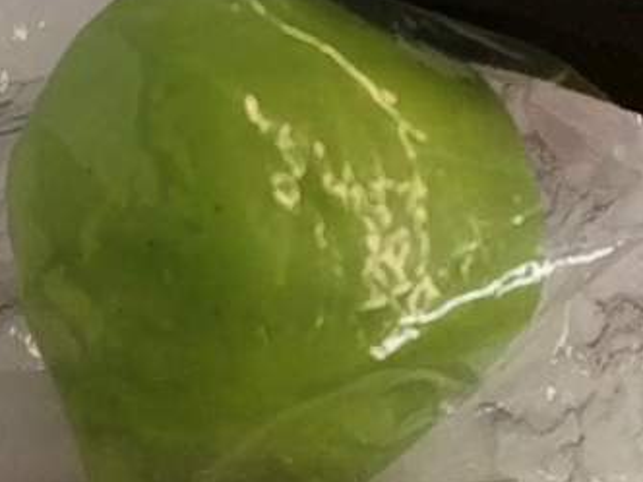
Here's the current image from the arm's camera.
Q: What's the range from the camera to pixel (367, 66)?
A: Roughly 8.0 centimeters.
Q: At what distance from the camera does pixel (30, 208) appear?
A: Roughly 9.0 centimeters.
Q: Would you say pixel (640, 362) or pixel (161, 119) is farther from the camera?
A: Pixel (640, 362).
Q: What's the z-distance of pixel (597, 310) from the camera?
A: Roughly 14.6 centimeters.
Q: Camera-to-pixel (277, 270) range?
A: Roughly 7.6 centimeters.
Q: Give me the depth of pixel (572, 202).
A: Roughly 15.2 centimeters.
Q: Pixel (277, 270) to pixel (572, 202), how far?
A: Roughly 10.1 centimeters.
